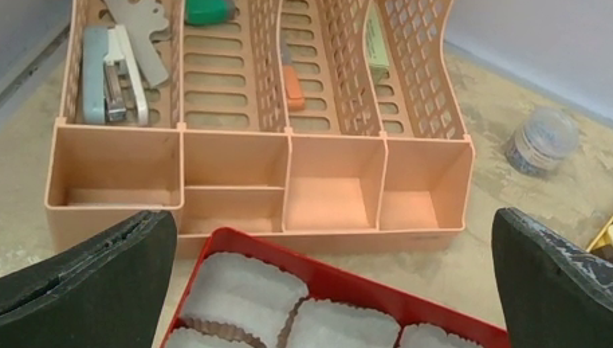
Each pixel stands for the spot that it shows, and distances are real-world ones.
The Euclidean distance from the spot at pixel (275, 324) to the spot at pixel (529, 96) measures 42.9 centimeters.
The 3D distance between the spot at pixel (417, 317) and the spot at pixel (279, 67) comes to 23.3 centimeters.
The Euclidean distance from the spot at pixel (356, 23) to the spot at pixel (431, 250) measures 22.2 centimeters.
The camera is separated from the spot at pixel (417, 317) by 46.0 centimeters.
